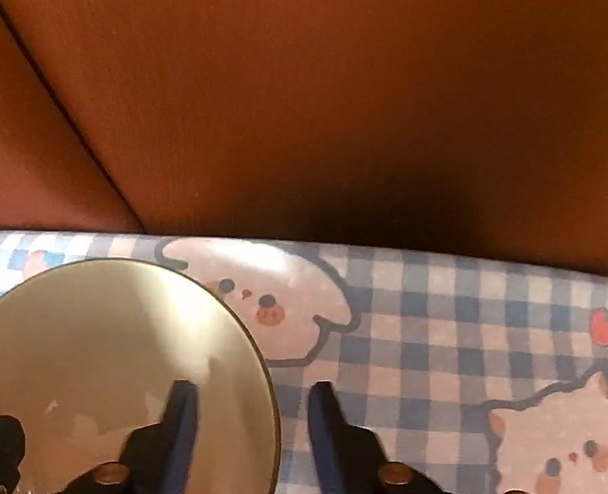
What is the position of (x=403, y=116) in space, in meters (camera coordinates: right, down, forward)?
(0.040, -0.052, 0.159)

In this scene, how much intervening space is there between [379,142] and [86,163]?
0.140 metres

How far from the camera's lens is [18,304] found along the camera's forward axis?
0.127 m

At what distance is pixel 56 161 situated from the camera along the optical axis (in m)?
0.178

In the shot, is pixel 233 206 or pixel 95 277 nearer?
pixel 95 277

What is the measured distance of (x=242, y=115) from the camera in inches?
6.43

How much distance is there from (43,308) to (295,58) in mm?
129

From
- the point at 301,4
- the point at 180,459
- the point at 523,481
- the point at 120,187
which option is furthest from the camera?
the point at 120,187

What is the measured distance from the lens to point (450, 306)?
0.205 m

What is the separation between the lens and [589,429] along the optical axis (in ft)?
0.532

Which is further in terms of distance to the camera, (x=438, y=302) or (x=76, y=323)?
(x=438, y=302)

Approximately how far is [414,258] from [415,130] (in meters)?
0.078

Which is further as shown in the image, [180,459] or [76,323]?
[76,323]

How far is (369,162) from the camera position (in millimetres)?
182

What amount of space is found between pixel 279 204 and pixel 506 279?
129mm

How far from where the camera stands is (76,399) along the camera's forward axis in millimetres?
138

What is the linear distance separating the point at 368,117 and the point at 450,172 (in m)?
0.048

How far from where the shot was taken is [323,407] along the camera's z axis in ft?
0.346

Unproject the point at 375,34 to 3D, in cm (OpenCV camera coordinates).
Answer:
(2.6, -7.3, 13.0)

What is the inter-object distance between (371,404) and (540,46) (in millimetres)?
161

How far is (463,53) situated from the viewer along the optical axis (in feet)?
0.431

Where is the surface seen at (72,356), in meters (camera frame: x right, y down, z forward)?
(-0.087, 0.041, 0.138)

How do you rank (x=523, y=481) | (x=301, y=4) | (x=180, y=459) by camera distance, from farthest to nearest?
(x=523, y=481)
(x=301, y=4)
(x=180, y=459)
